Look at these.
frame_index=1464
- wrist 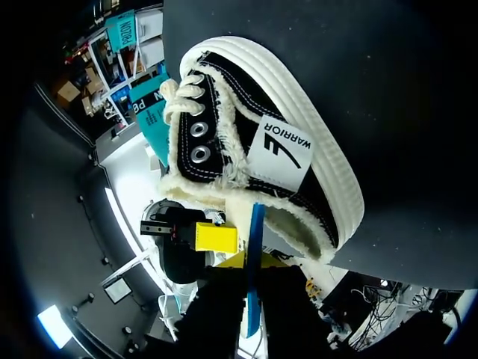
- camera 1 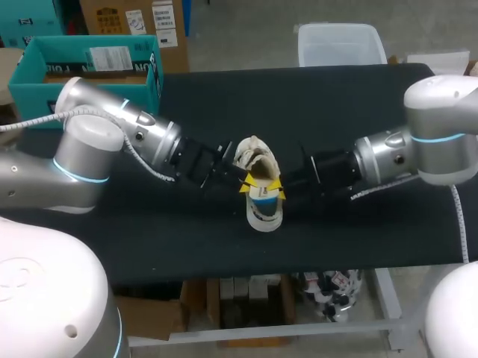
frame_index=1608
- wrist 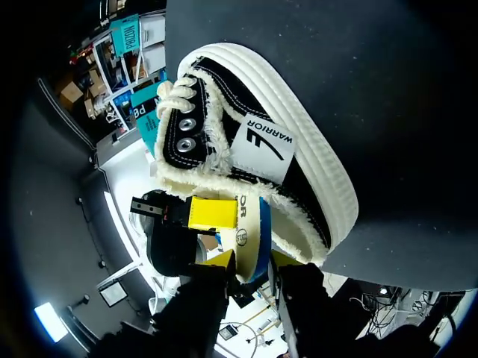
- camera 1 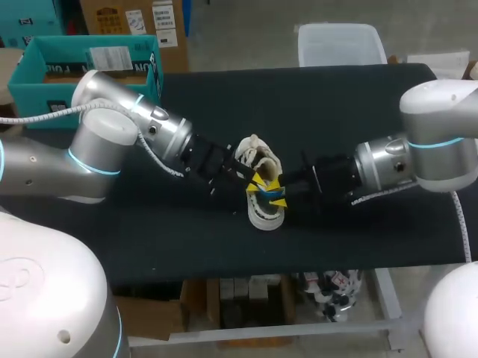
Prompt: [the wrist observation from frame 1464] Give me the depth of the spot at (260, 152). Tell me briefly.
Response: Roughly 8.3 cm from the viewpoint.

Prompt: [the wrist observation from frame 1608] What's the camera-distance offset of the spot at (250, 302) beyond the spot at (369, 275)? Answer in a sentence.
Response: The gap is 213.8 cm.

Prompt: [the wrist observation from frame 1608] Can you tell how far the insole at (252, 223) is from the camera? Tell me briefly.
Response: 9.7 cm, roughly.

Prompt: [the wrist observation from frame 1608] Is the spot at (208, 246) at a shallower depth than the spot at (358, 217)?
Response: no

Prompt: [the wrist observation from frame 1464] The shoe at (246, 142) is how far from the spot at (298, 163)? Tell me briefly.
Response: Around 3.3 cm, point to point.

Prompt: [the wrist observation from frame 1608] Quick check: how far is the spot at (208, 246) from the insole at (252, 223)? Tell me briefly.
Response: Best guess: 190.9 cm.

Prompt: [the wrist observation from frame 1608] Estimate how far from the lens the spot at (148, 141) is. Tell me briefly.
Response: Looks like 37.1 cm.

